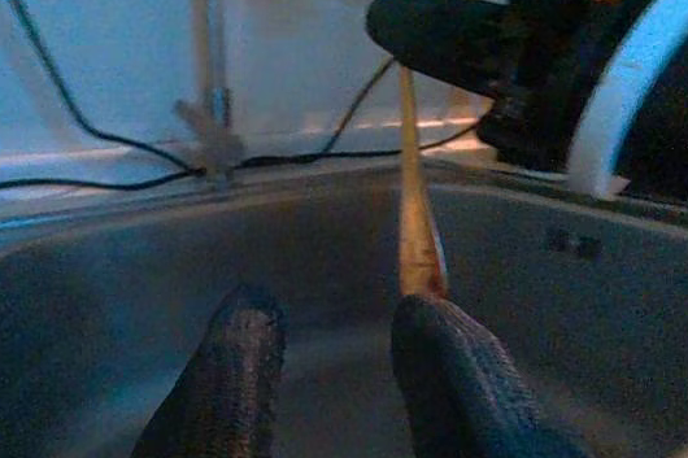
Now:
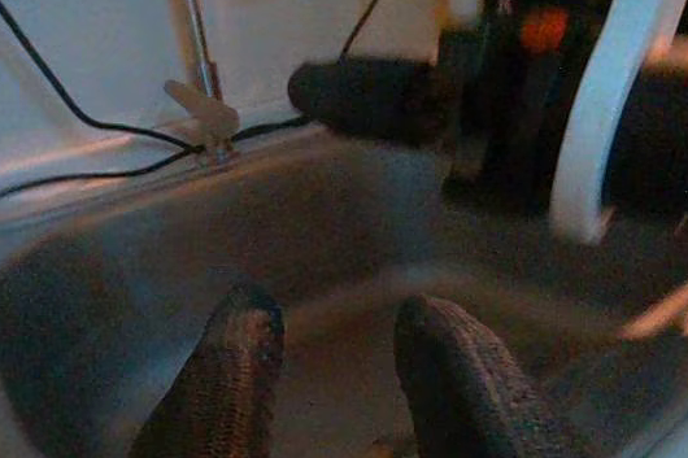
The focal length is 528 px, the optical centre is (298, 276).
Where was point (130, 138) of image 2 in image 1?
[129, 151]
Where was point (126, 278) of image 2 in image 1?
[105, 298]
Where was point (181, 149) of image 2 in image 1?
[181, 170]
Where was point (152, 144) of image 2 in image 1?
[152, 160]
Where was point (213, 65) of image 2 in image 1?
[227, 91]
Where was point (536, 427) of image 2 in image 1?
on the gripper
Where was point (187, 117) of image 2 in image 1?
[192, 138]
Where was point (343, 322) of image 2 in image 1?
[326, 372]
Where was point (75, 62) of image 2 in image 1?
[84, 65]
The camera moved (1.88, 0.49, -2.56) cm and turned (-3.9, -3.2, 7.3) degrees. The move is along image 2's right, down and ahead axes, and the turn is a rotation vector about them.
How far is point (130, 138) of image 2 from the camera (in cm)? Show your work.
Same point in image 1: (129, 151)
Lens distortion: small
With the camera's turn undone = (129, 151) rotated by (3.9, 3.2, -7.3) degrees = (142, 136)
Parallax in x = 142 - 130 = 12 px
Pixels from centre = 142 - 298 = -156 px
Depth = (focal length * move right - pixels from centre * move ahead) / parallax = (528 * 1.88 - (-156) * (-2.56)) / 12 = (992.64 - 399.36) / 12 = 593.28 / 12 = 49.4 cm
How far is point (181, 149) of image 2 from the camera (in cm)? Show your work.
Same point in image 1: (181, 170)
Lens distortion: small
With the camera's turn undone = (181, 170) rotated by (3.9, 3.2, -7.3) degrees = (195, 148)
Parallax in x = 195 - 181 = 14 px
Pixels from centre = 195 - 298 = -103 px
Depth = (focal length * move right - pixels from centre * move ahead) / parallax = (528 * 1.88 - (-103) * (-2.56)) / 14 = (992.64 - 263.68) / 14 = 728.96 / 14 = 52.1 cm
